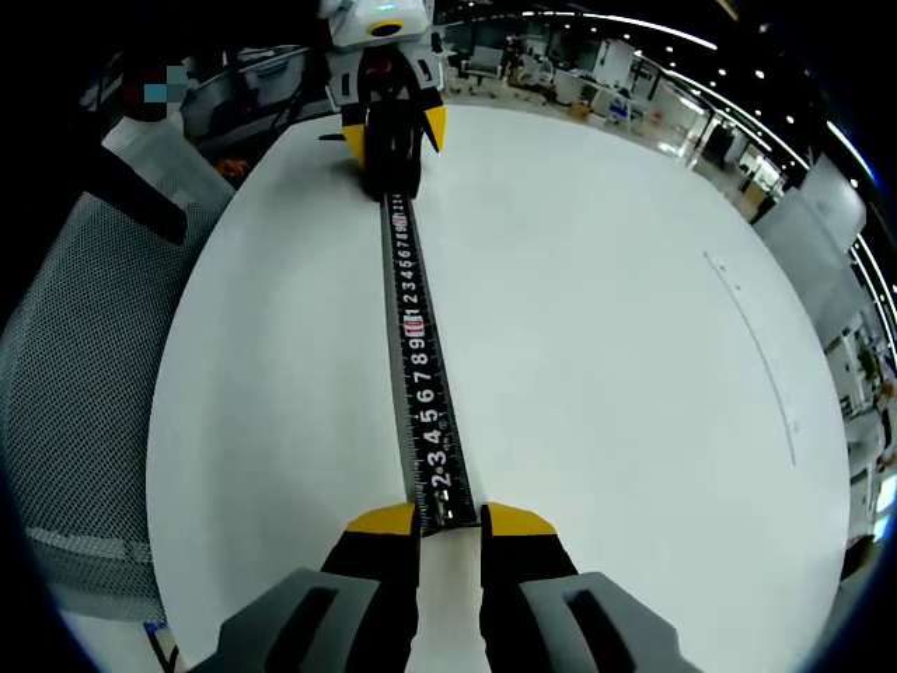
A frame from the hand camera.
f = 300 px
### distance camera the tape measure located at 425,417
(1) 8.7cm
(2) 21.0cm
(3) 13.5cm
3

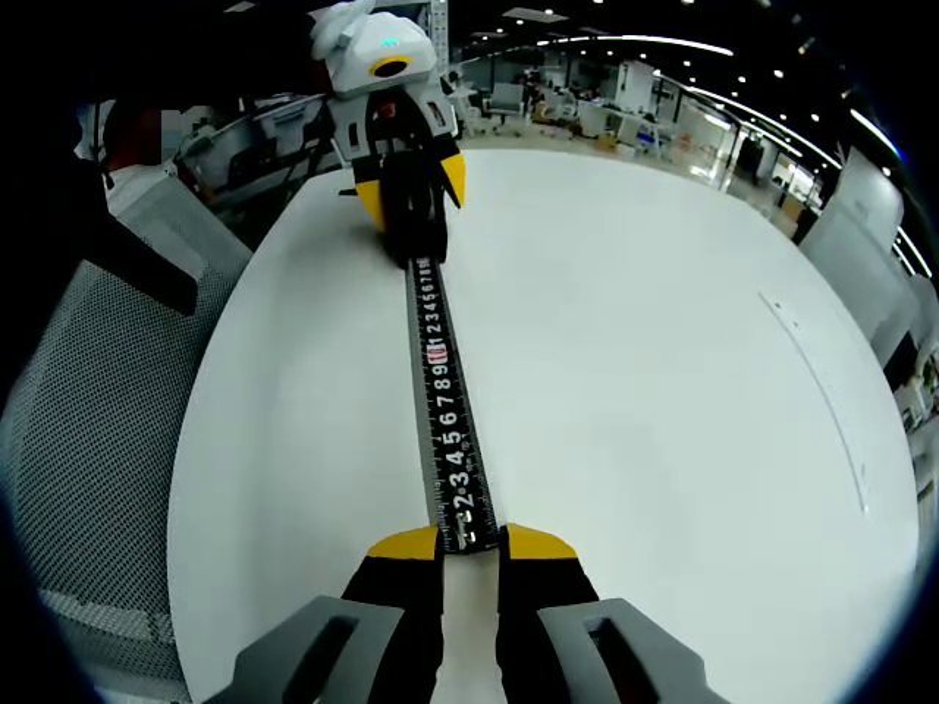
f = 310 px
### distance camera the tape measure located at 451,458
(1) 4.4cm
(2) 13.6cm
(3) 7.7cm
2

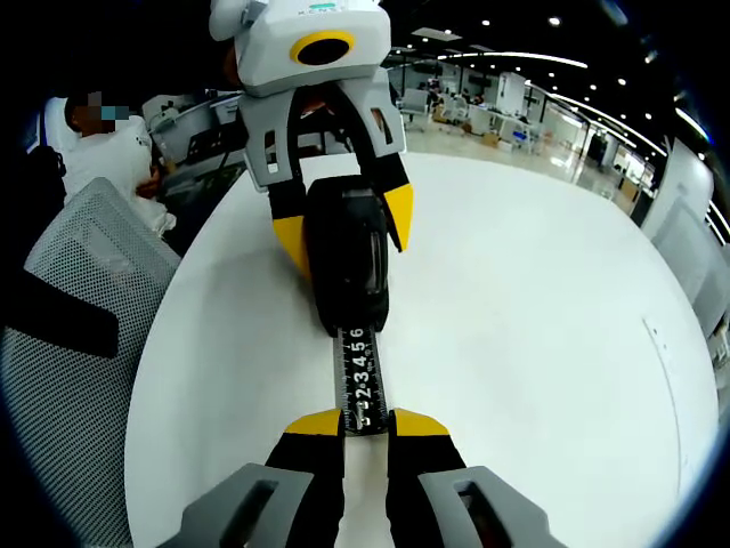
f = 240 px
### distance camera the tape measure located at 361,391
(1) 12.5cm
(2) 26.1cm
1

